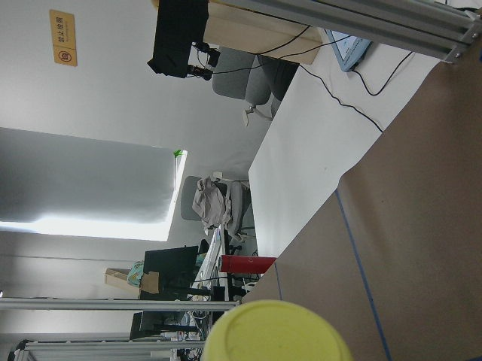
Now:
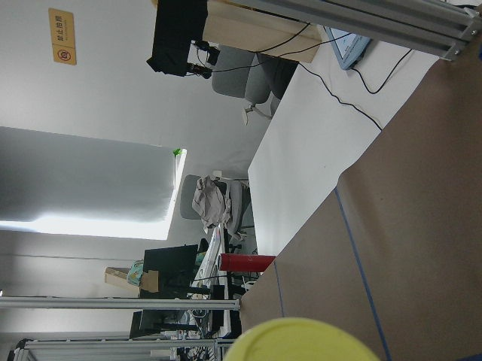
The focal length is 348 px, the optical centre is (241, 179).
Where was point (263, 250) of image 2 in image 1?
[263, 252]
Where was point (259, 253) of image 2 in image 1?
[259, 255]
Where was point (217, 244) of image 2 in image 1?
[217, 246]
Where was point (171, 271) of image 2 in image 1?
[171, 272]
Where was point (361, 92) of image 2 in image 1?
[362, 94]
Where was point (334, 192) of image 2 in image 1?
[335, 194]
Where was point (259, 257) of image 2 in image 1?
[259, 259]
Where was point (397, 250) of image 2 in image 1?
[398, 251]
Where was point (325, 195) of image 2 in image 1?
[326, 196]
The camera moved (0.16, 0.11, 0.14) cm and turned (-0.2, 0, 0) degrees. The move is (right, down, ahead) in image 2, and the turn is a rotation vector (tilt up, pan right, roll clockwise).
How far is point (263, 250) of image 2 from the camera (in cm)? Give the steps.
In image 1: (263, 252)
Lens distortion: small
With the camera's turn undone = (263, 252) rotated by (0.2, 0, 0) degrees = (263, 251)
Parallax in y = 251 - 250 = 1 px, too small to triangulate
Depth ≈ 149.9 cm
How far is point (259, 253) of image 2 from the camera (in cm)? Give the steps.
In image 1: (259, 255)
Lens distortion: small
With the camera's turn undone = (259, 255) rotated by (0.2, 0, 0) degrees = (259, 254)
Parallax in y = 254 - 253 = 1 px, too small to triangulate
Depth ≈ 153.3 cm
